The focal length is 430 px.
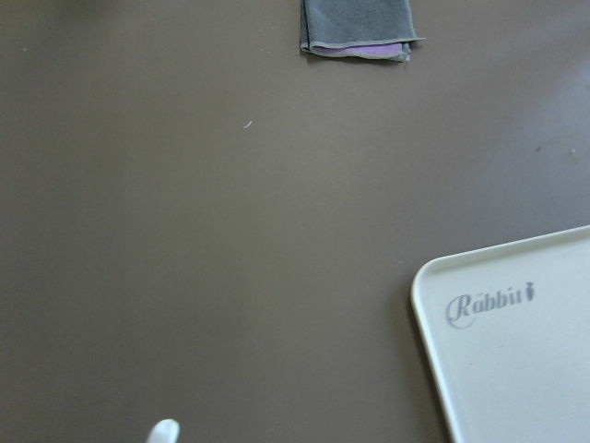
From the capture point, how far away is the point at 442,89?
0.470 metres

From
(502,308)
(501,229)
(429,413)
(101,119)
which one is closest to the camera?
(429,413)

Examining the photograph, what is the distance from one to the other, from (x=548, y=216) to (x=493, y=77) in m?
0.169

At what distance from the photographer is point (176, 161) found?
42.3cm

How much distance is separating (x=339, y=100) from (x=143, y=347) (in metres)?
0.311

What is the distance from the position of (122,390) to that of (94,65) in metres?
0.338

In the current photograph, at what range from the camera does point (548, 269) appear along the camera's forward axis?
0.394 m

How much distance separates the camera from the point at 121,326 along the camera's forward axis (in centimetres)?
36.4

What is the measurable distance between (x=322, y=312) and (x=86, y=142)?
287mm

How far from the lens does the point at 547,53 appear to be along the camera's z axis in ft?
1.623

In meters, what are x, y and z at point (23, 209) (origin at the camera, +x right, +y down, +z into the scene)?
(-0.256, -0.010, 0.399)

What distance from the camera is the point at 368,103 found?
0.459 metres

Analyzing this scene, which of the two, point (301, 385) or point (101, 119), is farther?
point (101, 119)

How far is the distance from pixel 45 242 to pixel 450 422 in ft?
1.250

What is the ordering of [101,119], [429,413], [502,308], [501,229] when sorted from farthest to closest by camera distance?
[101,119] > [501,229] > [502,308] > [429,413]

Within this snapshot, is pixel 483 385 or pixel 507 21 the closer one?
pixel 483 385

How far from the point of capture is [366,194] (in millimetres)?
419

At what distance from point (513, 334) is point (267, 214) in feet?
0.798

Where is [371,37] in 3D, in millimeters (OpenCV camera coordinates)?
(85, -206, 481)

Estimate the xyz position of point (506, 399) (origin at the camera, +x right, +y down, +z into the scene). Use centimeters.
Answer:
(17.4, 14.8, 35.2)

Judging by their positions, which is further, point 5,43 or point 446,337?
point 5,43

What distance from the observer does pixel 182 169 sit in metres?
0.421

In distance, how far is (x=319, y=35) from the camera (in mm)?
472
